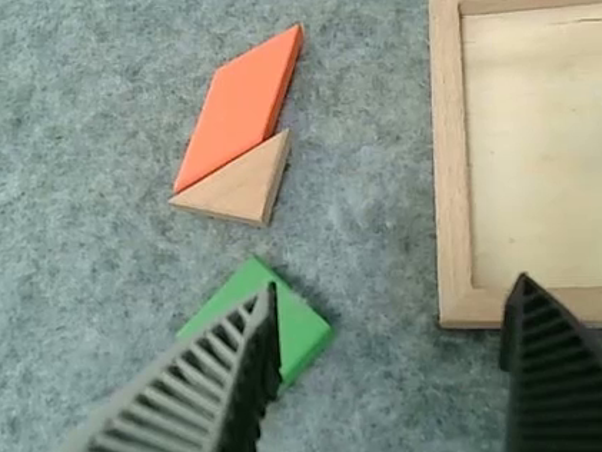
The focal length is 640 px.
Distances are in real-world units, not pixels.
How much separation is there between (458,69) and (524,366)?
0.127 m

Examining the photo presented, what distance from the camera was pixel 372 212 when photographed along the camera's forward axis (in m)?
0.198

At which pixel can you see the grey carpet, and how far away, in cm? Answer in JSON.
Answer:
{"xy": [26, 0], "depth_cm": 25.9}

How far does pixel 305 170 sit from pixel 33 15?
0.132 meters

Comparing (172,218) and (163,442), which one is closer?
(163,442)

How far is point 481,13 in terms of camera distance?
21.2 centimetres

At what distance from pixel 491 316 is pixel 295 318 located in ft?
0.181

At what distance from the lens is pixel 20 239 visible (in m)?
0.225

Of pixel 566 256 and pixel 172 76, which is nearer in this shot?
pixel 566 256

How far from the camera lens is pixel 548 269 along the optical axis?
0.181 m

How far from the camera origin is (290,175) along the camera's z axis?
209mm

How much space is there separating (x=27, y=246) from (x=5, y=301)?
0.019 m

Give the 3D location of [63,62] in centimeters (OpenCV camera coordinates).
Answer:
(-8.8, -6.1, 24.4)

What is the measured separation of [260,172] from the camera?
0.207 m

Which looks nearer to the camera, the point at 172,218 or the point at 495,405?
the point at 495,405

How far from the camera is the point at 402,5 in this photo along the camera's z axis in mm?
220

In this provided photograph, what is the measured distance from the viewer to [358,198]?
0.200 m

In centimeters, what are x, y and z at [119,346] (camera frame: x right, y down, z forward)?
(-5.6, 3.7, 20.6)
